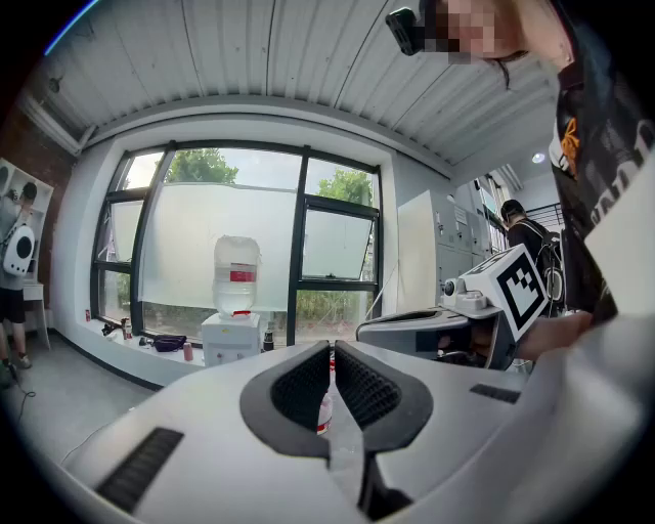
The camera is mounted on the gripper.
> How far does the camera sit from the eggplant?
I can't answer that: there isn't an eggplant in the photo.
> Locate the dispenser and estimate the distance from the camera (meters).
(232, 337), 0.70 m
